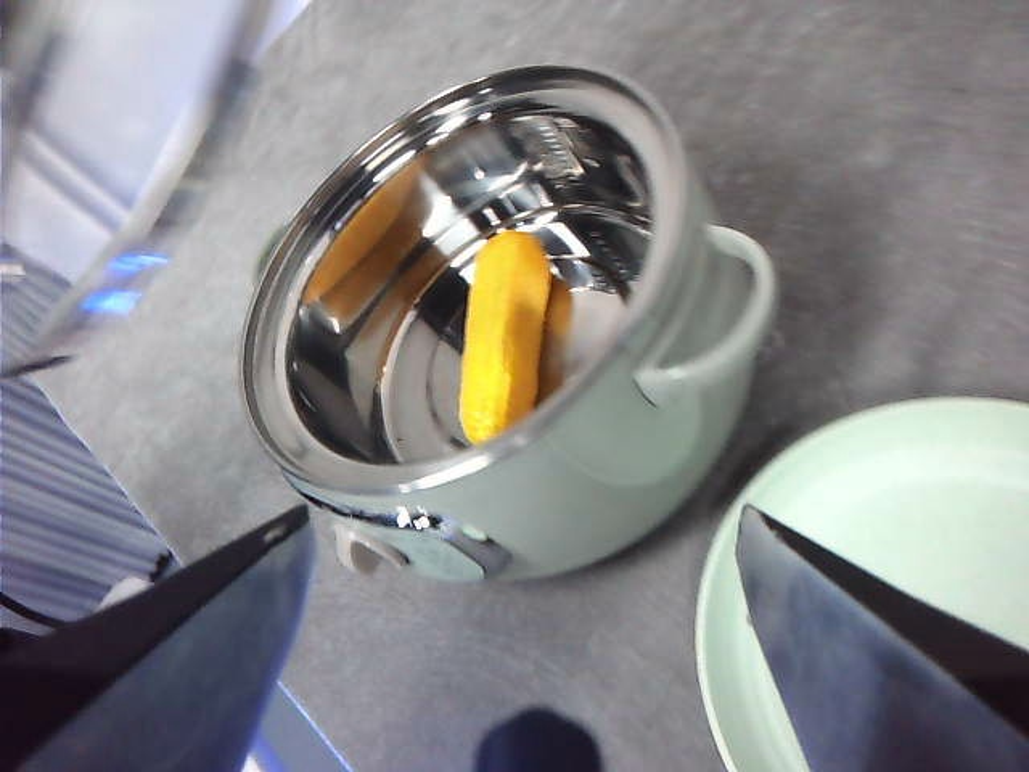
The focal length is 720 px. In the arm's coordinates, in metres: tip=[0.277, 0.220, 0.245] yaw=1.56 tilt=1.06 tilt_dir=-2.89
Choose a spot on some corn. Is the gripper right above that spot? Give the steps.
Corn: at (502, 336)
Spot straight below the gripper: (741, 743)
Offset right in the image ~ -0.077 m
Offset up in the image ~ 0.179 m
Image right, in the arm's axes = (cos(yaw), sin(yaw)) = (cos(1.56), sin(1.56)) = (0.011, 1.000)
Image up, in the arm's axes = (-sin(yaw), cos(yaw)) = (-1.000, 0.011)
Move = offset right * image right + offset up * image up = -0.077 * (0.011, 1.000) + 0.179 * (-1.000, 0.011) = (-0.180, -0.075) m
Goal = tip + move = (0.277, 0.220) + (-0.180, -0.075) = (0.097, 0.145) m
Distance to move = sqrt((-0.180)**2 + (-0.075)**2) = 0.195 m
Lined up (within 0.02 m)? 0.195 >= 0.02, so no
